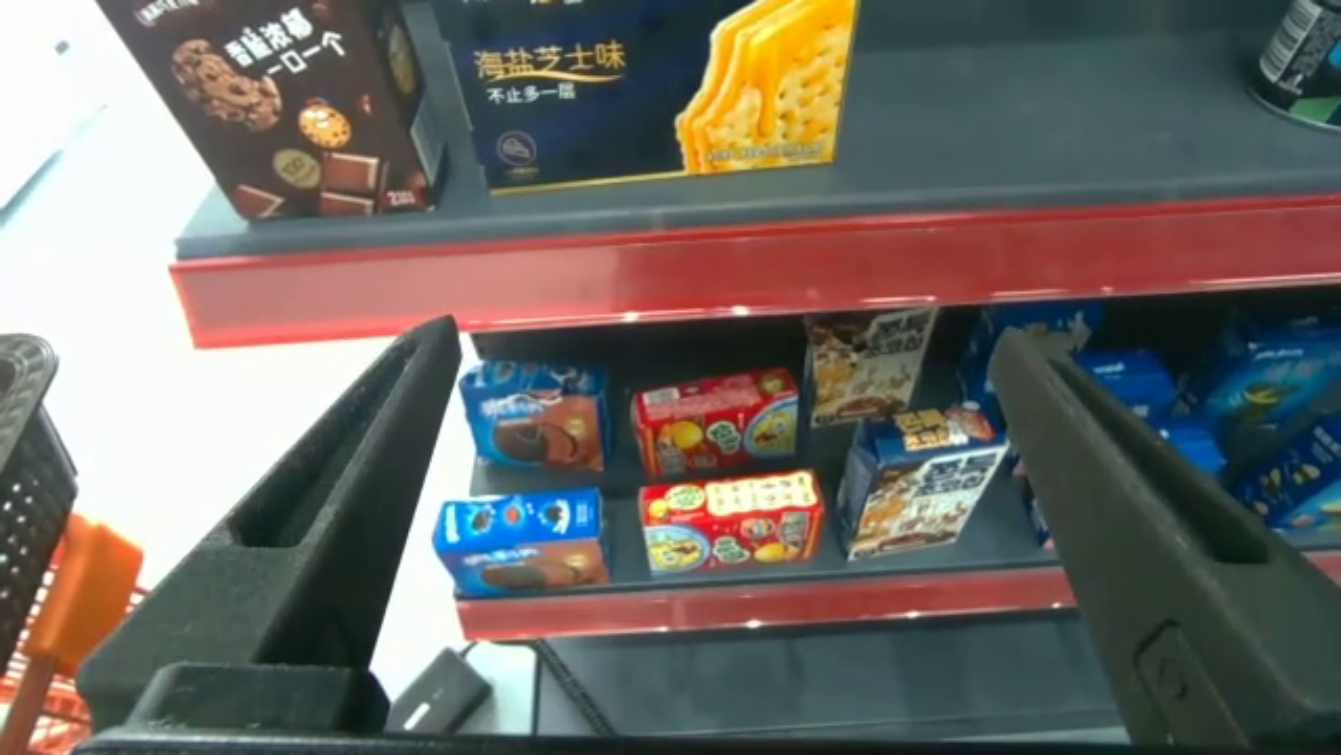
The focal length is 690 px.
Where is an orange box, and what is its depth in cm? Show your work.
Pixel: (738, 521)
Opposite edges: (644, 531), (821, 513)
Size in the image = sqrt((821 - 644)^2 + (531 - 513)^2) = 178 px
Actual size ≈ 13.9 cm
Depth = focal length * actual size / size in the image = 690 * 13.9 / 178 = 53.9 cm
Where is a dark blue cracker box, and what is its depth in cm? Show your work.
Pixel: (514, 542)
Opposite edges: (437, 552), (599, 535)
Size in the image = sqrt((599 - 437)^2 + (552 - 535)^2) = 163 px
Actual size ≈ 12.6 cm
Depth = focal length * actual size / size in the image = 690 * 12.6 / 163 = 53.3 cm
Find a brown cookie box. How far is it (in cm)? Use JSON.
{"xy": [286, 80], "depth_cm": 24.3}
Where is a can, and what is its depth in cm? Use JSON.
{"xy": [1295, 76], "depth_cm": 30.7}
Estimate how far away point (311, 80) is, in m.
0.244
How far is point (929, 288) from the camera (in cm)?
29.2
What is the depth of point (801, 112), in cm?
28.0
